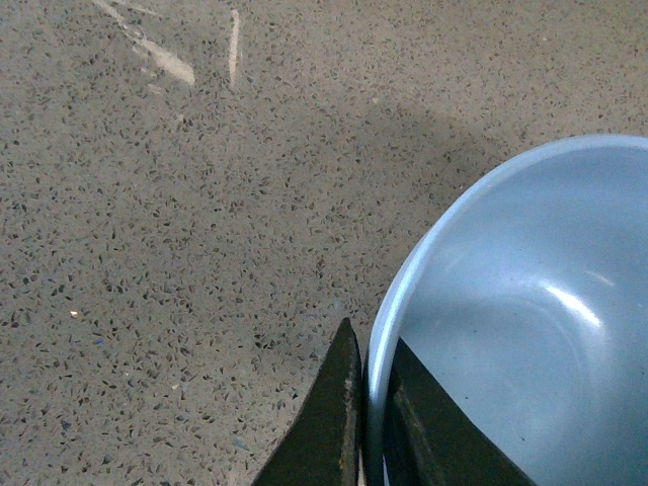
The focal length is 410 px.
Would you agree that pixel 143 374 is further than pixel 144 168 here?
No

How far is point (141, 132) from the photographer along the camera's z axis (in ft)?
0.578

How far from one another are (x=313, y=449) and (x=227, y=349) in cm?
10.4

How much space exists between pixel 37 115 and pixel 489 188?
183mm

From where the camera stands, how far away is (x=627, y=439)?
13.2 centimetres

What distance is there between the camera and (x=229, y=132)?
184 mm

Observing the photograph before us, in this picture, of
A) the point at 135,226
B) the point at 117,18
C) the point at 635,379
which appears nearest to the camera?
the point at 635,379

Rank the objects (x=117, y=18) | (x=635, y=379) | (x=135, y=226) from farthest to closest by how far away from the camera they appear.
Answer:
1. (x=117, y=18)
2. (x=135, y=226)
3. (x=635, y=379)

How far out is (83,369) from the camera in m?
0.148

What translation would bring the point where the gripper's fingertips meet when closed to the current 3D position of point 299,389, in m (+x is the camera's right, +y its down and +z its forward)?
(-0.019, 0.034, 0.057)

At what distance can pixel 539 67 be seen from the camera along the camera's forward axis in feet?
0.749

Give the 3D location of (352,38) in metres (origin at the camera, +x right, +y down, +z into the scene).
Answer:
(0.015, -0.110, 0.211)

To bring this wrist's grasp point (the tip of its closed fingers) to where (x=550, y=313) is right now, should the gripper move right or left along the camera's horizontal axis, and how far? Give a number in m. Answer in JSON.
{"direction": "right", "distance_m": 0.069}

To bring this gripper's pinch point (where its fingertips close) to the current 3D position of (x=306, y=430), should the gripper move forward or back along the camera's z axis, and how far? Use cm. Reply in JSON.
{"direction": "back", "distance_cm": 3.7}

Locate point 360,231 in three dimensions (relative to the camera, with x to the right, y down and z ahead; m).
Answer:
(0.017, -0.008, 0.182)

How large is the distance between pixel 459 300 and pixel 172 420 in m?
0.112

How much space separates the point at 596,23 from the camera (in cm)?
24.7

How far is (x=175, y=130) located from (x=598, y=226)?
16.8 cm

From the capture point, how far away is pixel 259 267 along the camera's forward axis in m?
0.169

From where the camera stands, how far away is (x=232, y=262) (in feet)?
0.550

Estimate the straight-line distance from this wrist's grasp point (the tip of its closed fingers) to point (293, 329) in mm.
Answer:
68

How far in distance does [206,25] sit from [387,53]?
3.66 inches

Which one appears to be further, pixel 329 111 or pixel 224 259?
pixel 329 111

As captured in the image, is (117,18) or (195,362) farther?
(117,18)

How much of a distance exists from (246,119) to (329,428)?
15.5 centimetres

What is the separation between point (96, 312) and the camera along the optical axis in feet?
0.504

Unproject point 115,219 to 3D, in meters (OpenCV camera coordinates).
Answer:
(-0.085, -0.012, 0.164)
